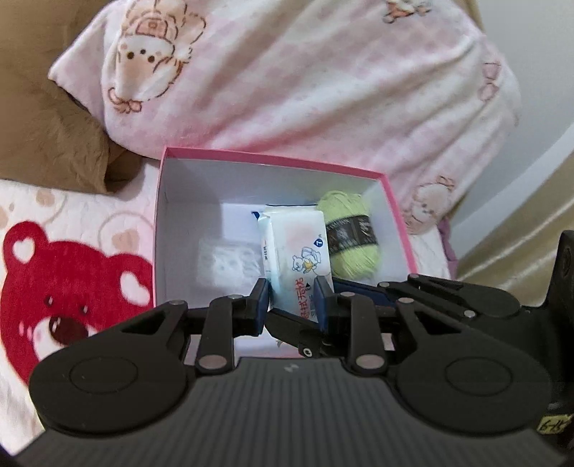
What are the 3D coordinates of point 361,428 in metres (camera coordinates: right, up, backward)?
(0.014, -0.040, -0.041)

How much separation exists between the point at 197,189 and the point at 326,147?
173 millimetres

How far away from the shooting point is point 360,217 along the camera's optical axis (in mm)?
347

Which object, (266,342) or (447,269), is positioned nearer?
(266,342)

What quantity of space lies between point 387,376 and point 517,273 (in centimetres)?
81.3

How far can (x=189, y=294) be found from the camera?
0.288 meters

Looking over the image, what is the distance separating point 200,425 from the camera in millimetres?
41

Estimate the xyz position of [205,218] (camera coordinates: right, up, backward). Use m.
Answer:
(-0.111, 0.011, -0.336)

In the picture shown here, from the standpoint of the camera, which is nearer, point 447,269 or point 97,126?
point 97,126

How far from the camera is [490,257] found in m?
0.625

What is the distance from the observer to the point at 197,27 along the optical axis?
18.5 cm

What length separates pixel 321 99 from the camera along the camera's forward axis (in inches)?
11.10

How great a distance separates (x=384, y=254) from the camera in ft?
1.155

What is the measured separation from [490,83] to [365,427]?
444mm

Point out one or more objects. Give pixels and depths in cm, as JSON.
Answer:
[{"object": "pink box", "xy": [391, 203], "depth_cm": 34.3}]

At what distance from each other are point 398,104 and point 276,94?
15.8cm

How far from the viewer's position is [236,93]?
256 millimetres

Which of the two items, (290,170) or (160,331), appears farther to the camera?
(290,170)
